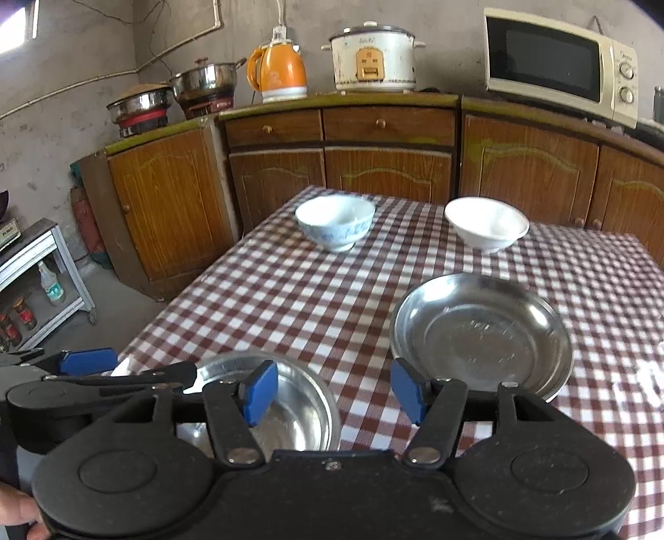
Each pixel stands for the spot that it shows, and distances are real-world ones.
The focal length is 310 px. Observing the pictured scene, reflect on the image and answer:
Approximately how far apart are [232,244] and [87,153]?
4.295 ft

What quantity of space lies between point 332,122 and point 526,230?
0.603m

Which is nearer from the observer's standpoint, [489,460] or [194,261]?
[489,460]

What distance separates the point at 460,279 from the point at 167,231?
3.424 feet

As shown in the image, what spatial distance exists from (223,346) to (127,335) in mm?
988

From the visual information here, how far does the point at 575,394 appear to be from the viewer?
24.3 cm

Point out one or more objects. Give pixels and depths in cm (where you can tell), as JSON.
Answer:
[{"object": "microwave", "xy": [560, 65]}, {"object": "orange kettle", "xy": [278, 73], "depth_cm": 83.5}, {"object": "plain white bowl", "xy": [487, 224], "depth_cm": 51.7}, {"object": "blue-patterned bowl", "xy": [335, 222]}, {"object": "rice cooker", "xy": [374, 56], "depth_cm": 69.7}]

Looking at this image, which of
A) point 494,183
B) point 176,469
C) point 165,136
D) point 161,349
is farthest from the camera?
point 165,136

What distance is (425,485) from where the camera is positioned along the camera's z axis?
0.155ft

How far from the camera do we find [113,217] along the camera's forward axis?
0.989 m

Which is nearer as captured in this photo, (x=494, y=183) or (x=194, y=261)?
(x=494, y=183)

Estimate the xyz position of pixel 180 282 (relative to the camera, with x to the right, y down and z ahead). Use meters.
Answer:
(-0.630, -0.034, 1.166)

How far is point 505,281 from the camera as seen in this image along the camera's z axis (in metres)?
0.360

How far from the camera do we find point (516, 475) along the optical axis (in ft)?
0.145

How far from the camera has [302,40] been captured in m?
1.032

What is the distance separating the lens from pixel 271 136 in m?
0.873

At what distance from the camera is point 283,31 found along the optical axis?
1007mm

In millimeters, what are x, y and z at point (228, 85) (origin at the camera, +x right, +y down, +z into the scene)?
(-426, -837, 1002)
